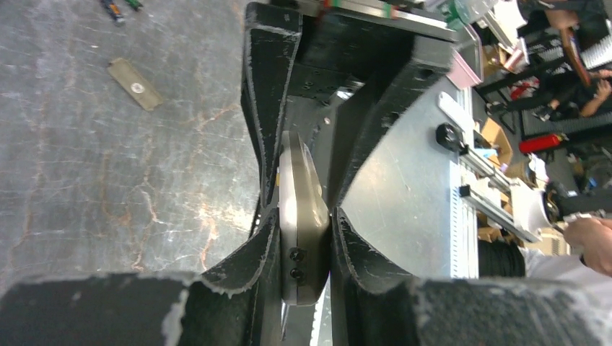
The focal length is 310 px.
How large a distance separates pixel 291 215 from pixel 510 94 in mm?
4150

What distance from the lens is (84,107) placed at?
0.988 ft

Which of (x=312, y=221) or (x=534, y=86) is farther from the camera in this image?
(x=534, y=86)

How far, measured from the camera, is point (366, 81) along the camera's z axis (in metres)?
0.18

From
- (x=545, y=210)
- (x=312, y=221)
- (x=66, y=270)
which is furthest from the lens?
(x=545, y=210)

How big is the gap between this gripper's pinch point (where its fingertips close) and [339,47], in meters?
0.08

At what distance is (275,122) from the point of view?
160 millimetres

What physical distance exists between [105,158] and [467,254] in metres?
0.72

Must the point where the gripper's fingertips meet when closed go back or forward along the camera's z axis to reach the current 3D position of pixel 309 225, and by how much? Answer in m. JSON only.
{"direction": "back", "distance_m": 0.035}

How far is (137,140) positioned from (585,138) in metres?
4.41

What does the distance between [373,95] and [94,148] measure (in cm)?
27.8

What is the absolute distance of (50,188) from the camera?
27.2cm

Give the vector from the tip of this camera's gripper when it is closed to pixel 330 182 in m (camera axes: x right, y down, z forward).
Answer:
(0.016, -0.013, 0.066)

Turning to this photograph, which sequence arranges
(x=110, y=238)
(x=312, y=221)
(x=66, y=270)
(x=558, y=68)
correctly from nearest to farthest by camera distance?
(x=312, y=221), (x=66, y=270), (x=110, y=238), (x=558, y=68)

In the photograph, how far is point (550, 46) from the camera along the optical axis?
3.21m

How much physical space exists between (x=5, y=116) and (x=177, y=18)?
8.26 inches

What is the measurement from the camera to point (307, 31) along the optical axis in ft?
0.48

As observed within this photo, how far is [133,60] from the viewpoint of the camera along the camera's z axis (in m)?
0.34

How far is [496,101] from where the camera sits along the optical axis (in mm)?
3342

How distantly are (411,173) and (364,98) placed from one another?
497 millimetres

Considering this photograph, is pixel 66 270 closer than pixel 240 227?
Yes

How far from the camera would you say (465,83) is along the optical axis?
0.85m

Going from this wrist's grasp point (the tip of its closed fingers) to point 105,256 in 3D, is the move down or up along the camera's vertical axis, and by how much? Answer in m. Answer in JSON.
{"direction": "down", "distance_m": 0.059}

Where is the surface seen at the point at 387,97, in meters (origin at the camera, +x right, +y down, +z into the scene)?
(0.038, -0.038, 0.154)

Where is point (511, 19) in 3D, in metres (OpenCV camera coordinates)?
(0.781, -0.601, 1.203)

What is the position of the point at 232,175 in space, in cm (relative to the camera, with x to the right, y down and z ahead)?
(-9.7, 0.2, 38.6)

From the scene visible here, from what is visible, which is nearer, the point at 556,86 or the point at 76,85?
the point at 76,85
